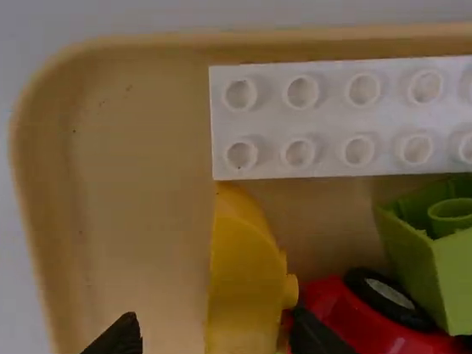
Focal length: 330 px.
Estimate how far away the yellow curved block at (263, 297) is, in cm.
9.6
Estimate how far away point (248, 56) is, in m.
0.096
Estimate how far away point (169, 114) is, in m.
0.103
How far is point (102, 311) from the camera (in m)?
0.126
